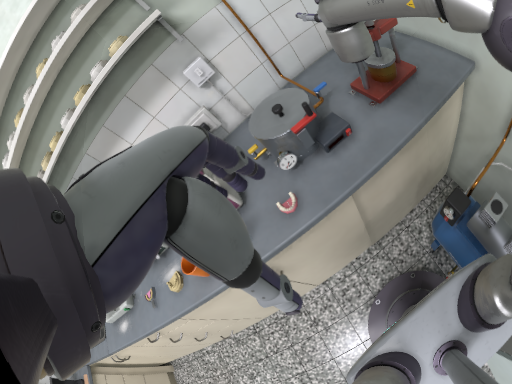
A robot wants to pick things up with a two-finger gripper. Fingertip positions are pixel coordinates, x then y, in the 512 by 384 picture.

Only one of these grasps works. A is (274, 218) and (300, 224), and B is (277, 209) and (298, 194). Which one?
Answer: B

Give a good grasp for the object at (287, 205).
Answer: [[281, 217], [300, 192]]

